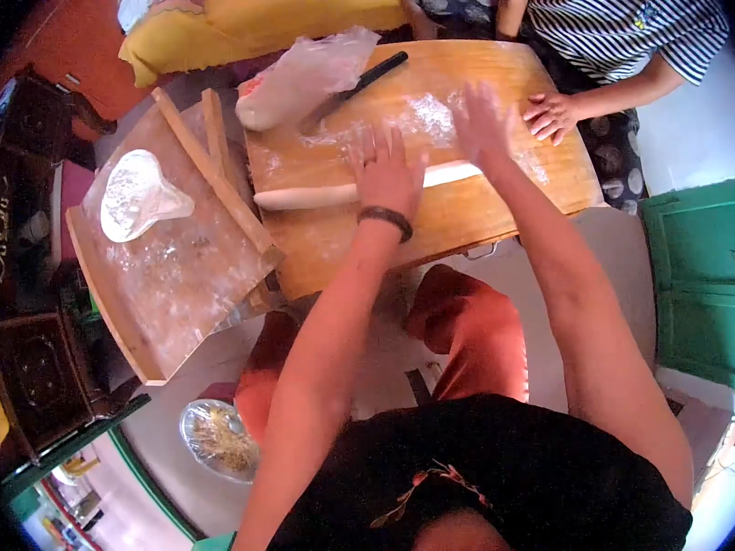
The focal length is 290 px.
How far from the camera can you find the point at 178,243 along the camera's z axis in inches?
13.46

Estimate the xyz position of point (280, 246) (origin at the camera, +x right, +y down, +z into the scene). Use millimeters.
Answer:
(-137, -45, 433)

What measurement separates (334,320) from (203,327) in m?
0.204

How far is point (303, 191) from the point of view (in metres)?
0.412

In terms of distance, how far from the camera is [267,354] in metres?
0.444

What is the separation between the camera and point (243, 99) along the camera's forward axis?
0.387 m

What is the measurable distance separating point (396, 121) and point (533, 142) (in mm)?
280

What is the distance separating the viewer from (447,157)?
0.442 metres

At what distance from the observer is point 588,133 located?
1.481 feet

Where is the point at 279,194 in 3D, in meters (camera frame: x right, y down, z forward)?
(-0.136, -0.125, 0.412)

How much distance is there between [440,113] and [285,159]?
28.7 cm

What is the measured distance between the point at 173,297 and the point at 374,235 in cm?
30.0

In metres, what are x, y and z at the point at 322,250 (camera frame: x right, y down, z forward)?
(-0.068, -0.038, 0.432)

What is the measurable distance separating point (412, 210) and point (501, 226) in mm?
224

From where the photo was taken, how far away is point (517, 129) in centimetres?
44.9

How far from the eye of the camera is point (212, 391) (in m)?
0.647

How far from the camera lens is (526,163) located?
0.451 m
